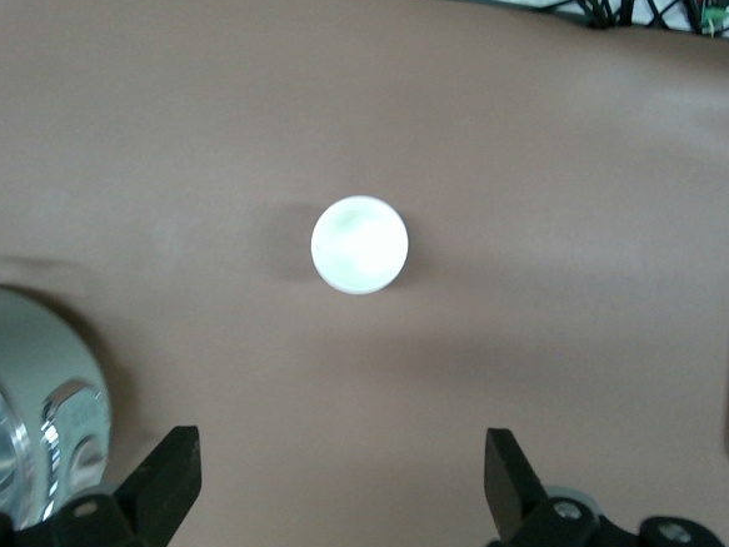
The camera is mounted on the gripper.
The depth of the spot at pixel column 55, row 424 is 359 millimetres.
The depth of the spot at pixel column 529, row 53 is 475 millimetres.
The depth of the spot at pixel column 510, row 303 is 486 millimetres.
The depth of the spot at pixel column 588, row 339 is 493 millimetres.
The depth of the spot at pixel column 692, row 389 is 502 millimetres.
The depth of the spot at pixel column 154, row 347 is 467 millimetres.
